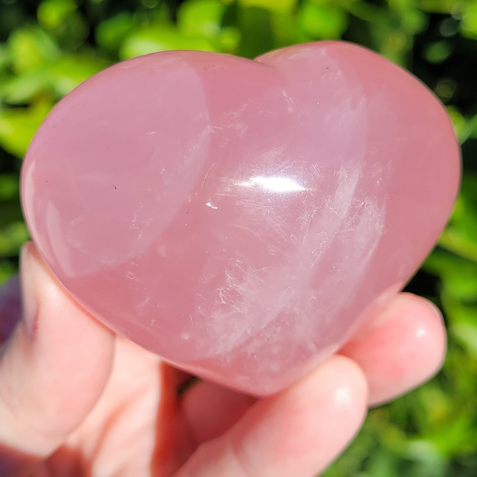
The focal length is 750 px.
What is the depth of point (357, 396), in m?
0.135
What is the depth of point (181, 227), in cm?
11.6
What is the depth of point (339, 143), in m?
0.120
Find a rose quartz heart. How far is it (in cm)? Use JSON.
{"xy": [242, 202], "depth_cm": 11.5}
